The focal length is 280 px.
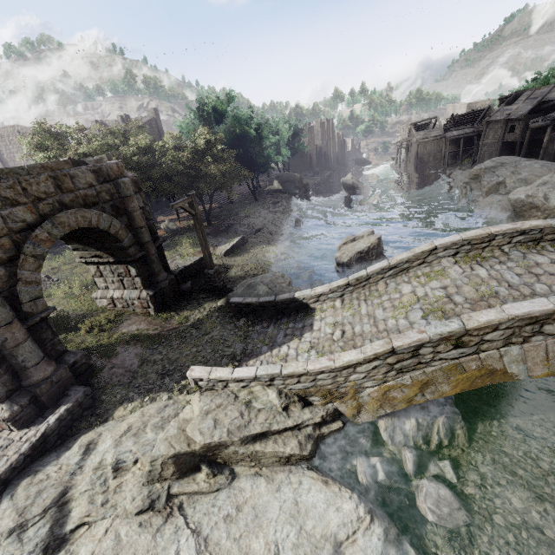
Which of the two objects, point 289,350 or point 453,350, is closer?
point 453,350

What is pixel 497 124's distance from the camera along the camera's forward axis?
3959 cm

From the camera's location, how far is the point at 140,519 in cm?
578

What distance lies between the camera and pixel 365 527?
18.3 feet

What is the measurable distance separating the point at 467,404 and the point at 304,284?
8928mm

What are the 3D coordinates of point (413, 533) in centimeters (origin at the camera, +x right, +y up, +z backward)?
(299, -565, -612)

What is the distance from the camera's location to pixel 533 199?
18.8 meters

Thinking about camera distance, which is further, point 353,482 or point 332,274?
point 332,274

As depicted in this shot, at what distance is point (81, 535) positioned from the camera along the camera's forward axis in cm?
567

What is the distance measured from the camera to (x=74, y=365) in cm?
857

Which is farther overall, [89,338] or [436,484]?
[89,338]

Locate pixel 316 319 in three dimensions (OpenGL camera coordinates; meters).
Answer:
(1.39, -1.48, -9.77)

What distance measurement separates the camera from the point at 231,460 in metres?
6.62

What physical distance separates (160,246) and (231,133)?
79.7 ft

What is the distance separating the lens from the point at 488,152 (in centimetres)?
4144

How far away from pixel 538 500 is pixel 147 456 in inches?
361

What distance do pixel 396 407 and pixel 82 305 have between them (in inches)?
525

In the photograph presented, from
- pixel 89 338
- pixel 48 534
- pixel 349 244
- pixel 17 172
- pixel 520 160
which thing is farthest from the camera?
pixel 520 160

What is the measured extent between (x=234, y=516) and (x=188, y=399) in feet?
10.1

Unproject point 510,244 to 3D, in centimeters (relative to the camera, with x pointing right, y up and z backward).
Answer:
(687, 99, -819)

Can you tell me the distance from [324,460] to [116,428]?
5.49m

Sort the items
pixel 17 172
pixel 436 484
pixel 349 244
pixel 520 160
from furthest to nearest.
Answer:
pixel 520 160 → pixel 349 244 → pixel 17 172 → pixel 436 484

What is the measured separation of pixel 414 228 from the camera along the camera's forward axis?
2595 centimetres
